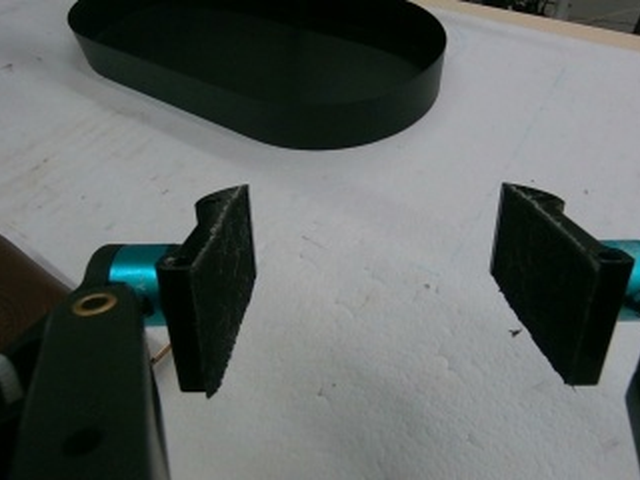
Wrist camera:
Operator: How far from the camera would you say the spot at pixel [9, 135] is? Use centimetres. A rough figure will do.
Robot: 28 centimetres.
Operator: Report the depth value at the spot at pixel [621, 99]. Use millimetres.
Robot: 258 millimetres.
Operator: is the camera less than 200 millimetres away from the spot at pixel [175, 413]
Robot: Yes.
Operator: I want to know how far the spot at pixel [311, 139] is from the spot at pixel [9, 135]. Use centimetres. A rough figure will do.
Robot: 20 centimetres.
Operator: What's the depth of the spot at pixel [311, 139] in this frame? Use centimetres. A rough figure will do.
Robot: 24 centimetres.
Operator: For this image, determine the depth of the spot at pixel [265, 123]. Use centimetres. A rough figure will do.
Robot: 24 centimetres.
